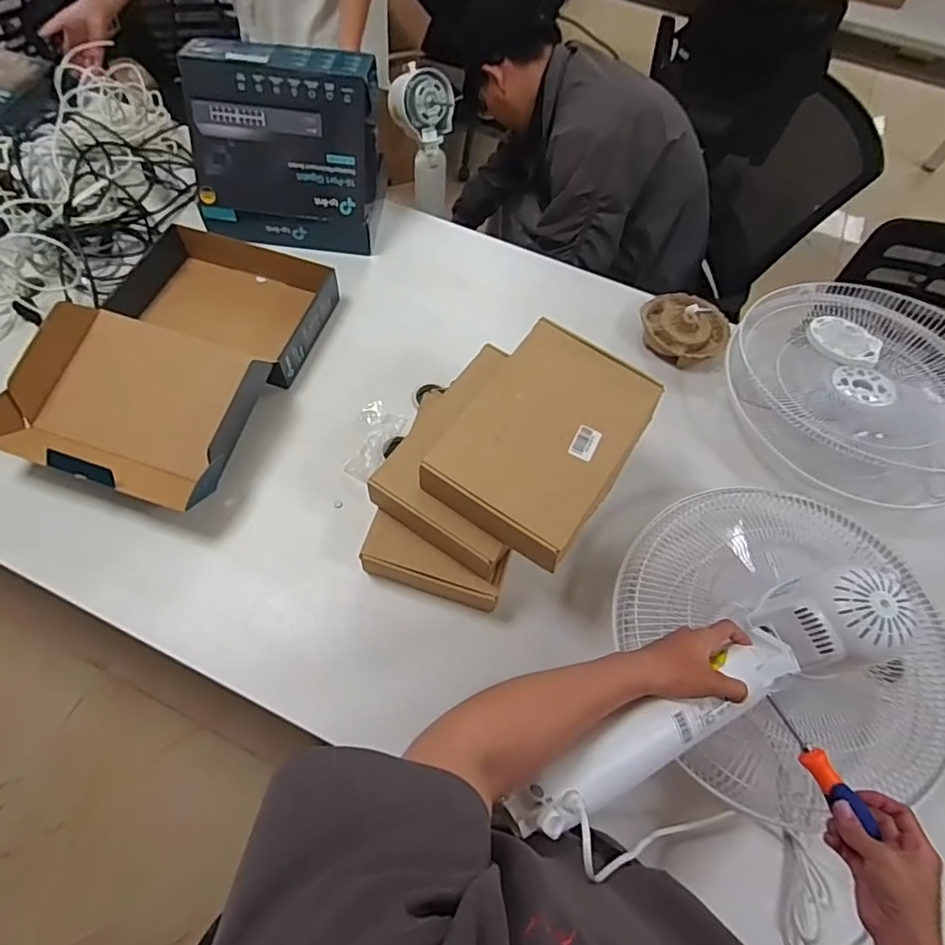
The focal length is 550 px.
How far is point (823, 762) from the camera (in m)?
0.585
